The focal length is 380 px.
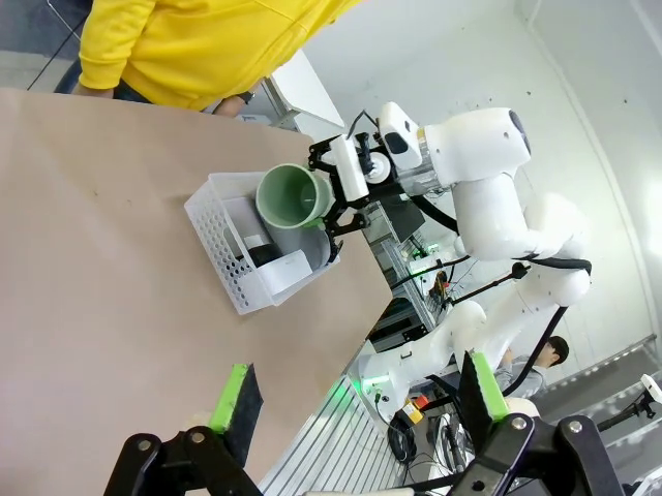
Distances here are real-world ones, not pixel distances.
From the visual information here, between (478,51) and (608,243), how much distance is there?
72.00 inches

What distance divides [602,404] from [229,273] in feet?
9.861

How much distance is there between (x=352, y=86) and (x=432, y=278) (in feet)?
5.510

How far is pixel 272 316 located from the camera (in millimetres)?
619

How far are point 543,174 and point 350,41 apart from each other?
173.5cm

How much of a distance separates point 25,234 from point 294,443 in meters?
0.630

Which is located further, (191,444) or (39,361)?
(39,361)

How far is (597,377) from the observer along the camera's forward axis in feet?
8.079

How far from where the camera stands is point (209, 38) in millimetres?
543

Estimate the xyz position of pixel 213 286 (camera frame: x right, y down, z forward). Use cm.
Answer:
(-17.2, 4.9, 53.4)

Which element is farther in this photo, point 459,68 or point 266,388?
point 459,68

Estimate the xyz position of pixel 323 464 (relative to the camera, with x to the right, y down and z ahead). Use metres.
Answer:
(-0.017, 0.472, 0.750)

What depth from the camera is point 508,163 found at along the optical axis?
16.13 inches

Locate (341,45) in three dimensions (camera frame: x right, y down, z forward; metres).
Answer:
(0.076, -1.433, 2.320)

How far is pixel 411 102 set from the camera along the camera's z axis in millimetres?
2790

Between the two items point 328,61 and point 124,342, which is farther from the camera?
point 328,61

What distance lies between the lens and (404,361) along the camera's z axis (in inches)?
40.33

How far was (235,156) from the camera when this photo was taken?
0.739 metres

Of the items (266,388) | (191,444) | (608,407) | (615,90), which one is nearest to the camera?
(191,444)

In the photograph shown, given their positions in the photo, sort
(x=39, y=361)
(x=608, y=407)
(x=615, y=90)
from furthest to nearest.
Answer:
(x=608, y=407), (x=615, y=90), (x=39, y=361)

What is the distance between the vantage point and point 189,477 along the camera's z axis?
0.090 meters

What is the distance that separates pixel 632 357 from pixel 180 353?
3425 millimetres

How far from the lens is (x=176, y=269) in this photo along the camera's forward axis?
1.584 ft
